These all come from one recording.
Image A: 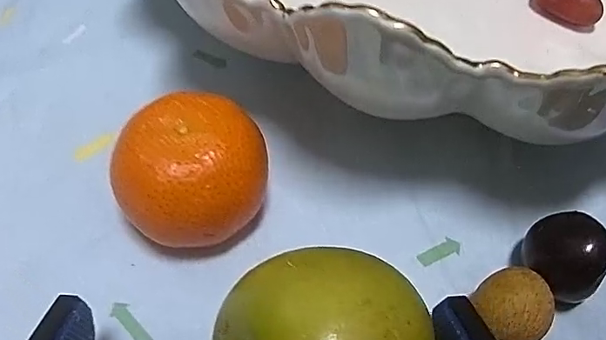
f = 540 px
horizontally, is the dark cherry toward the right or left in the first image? Right
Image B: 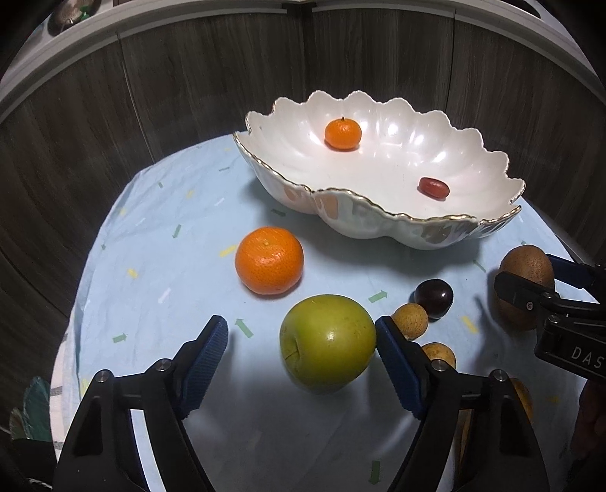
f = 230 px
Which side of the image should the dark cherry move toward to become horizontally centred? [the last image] Left
